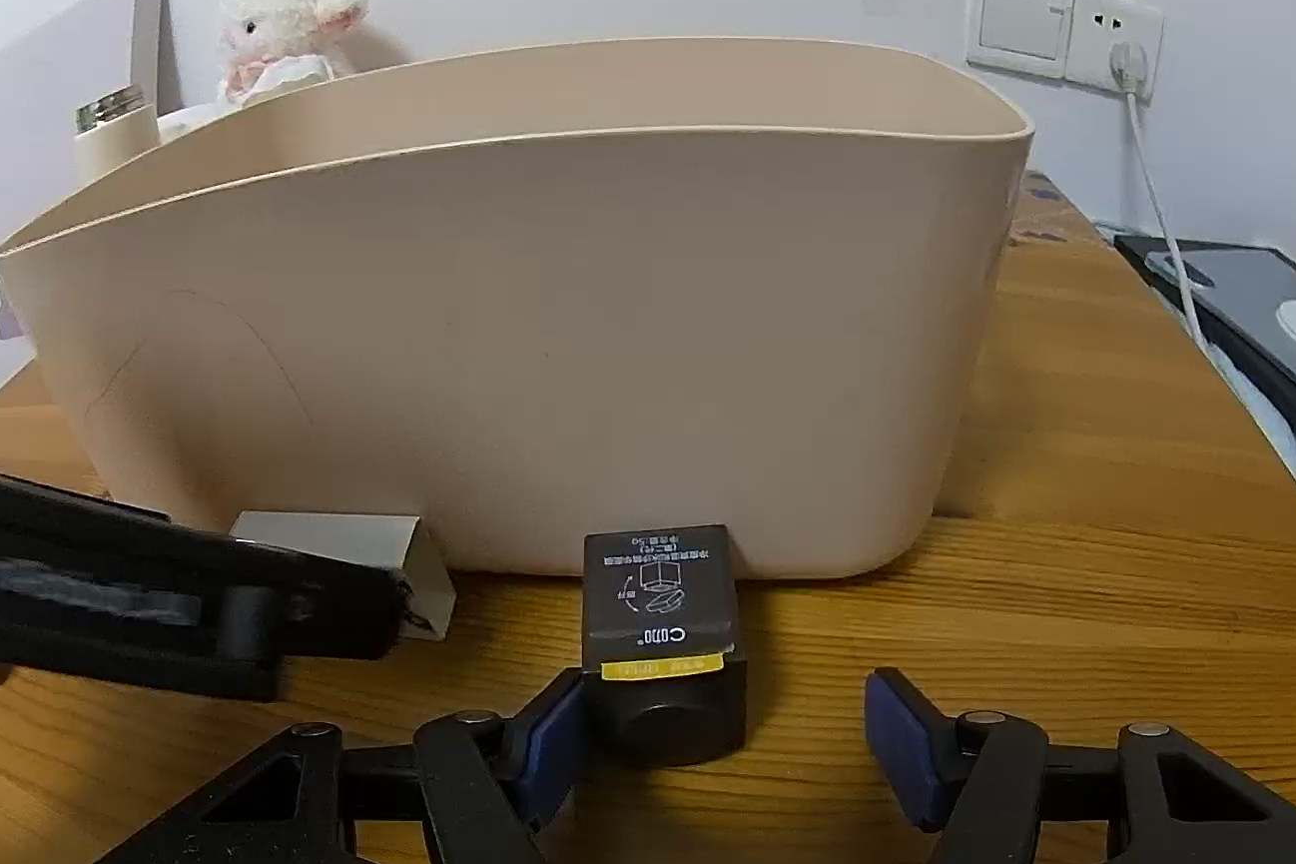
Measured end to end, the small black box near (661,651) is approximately 5 cm.
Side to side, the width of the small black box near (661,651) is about 3 cm.
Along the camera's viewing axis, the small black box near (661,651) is 13 cm out.
